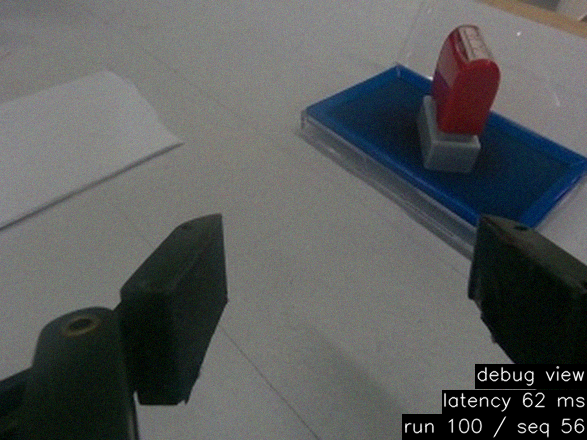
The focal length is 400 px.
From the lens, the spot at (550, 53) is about 31.5 centimetres away.
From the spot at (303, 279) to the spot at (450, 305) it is 6.3 centimetres.
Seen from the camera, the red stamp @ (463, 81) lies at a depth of 17.0 centimetres.
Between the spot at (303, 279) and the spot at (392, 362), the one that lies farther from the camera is the spot at (303, 279).
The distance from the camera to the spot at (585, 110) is 26.1 centimetres.
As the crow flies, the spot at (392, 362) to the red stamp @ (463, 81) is 12.2 centimetres.
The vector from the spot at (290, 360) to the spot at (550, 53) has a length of 33.0 centimetres.
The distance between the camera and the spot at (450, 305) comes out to 16.5 centimetres.
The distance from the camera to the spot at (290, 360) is 14.9 centimetres.
